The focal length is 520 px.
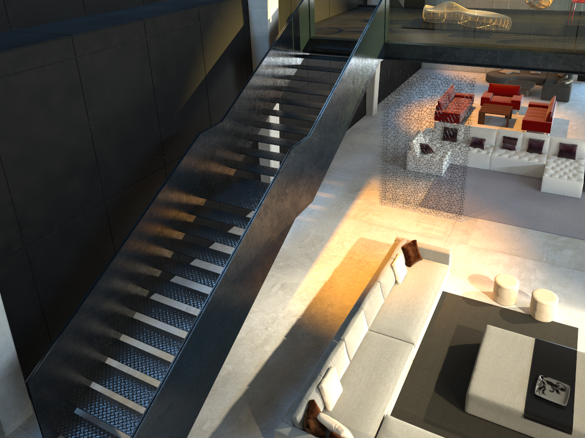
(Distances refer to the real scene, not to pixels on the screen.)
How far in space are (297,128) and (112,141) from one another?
136 inches

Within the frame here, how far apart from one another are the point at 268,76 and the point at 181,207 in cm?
327

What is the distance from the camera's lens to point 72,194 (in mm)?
7667

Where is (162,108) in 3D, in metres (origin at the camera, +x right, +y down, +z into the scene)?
(-2.25, -1.90, 8.86)

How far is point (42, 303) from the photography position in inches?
304

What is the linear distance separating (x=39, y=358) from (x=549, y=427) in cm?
690

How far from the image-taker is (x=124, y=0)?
9159mm

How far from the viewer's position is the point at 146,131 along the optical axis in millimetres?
8666

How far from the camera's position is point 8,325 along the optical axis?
6.94 m

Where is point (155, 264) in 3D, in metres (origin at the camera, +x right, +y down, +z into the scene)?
(-2.13, 0.69, 8.34)

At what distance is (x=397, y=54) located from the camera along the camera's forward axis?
413 inches

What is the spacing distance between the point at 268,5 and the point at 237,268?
5808mm

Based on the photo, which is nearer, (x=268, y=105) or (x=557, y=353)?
(x=557, y=353)

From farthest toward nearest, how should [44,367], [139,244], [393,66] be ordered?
[393,66], [139,244], [44,367]

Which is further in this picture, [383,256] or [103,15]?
[383,256]

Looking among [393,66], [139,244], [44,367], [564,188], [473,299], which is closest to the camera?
[44,367]

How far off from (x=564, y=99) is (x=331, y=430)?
16192 millimetres

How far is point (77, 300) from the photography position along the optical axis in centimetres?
828

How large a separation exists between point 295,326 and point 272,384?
1.22 metres

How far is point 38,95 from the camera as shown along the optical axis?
6.75 metres

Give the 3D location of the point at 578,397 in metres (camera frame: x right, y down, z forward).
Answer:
(3.66, 2.26, 7.08)

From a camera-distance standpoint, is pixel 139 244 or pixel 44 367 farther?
pixel 139 244

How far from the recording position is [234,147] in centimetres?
951
